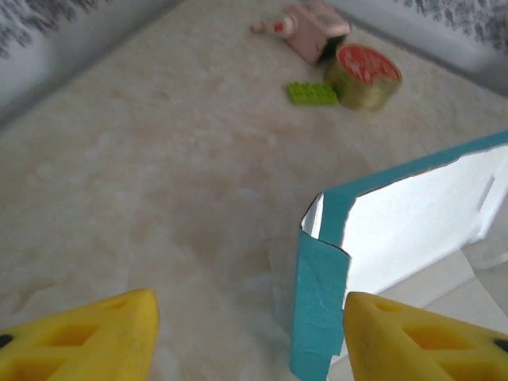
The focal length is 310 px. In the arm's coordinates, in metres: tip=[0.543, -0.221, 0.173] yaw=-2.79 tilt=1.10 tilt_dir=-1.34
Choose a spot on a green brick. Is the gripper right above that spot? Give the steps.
Green brick: pixel (302, 93)
Going straight down, the gripper lands at: (198, 369)
Error right in the picture: about 0.095 m
Error up in the picture: about 0.304 m
Picture right, in the arm's axes = (cos(yaw), sin(yaw)) = (cos(-2.79), sin(-2.79)) = (-0.939, -0.344)
Picture up, in the arm's axes = (-sin(yaw), cos(yaw)) = (0.344, -0.939)
Move = error right * picture right + error up * picture up = 0.095 * (-0.939, -0.344) + 0.304 * (0.344, -0.939) = (0.015, -0.318) m
Target = tip + move = (0.543, -0.221) + (0.015, -0.318) = (0.558, -0.539) m
Length of the move = sqrt(0.015^2 + (-0.318)^2) = 0.318 m
Lined up (within 0.02 m)? 0.318 >= 0.02, so no
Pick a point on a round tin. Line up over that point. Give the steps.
Round tin: pixel (363, 78)
Going straight down, the gripper lands at: (198, 369)
Error right in the picture: about 0.171 m
Error up in the picture: about 0.323 m
Picture right, in the arm's axes = (cos(yaw), sin(yaw)) = (cos(-2.79), sin(-2.79)) = (-0.939, -0.344)
Picture up, in the arm's axes = (-sin(yaw), cos(yaw)) = (0.344, -0.939)
Move = error right * picture right + error up * picture up = 0.171 * (-0.939, -0.344) + 0.323 * (0.344, -0.939) = (-0.049, -0.362) m
Target = tip + move = (0.543, -0.221) + (-0.049, -0.362) = (0.494, -0.583) m
Length of the move = sqrt((-0.049)^2 + (-0.362)^2) = 0.365 m
Already lined up (within 0.02 m)? 0.365 >= 0.02, so no
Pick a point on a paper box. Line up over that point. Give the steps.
Paper box: pixel (394, 216)
Going straight down, the gripper lands at: (198, 369)
Error right in the picture: about 0.110 m
Error up in the picture: about 0.081 m
Picture right, in the arm's axes = (cos(yaw), sin(yaw)) = (cos(-2.79), sin(-2.79)) = (-0.939, -0.344)
Picture up, in the arm's axes = (-sin(yaw), cos(yaw)) = (0.344, -0.939)
Move = error right * picture right + error up * picture up = 0.110 * (-0.939, -0.344) + 0.081 * (0.344, -0.939) = (-0.075, -0.114) m
Target = tip + move = (0.543, -0.221) + (-0.075, -0.114) = (0.468, -0.335) m
Length of the move = sqrt((-0.075)^2 + (-0.114)^2) = 0.136 m
Already lined up (within 0.02 m)? 0.136 >= 0.02, so no
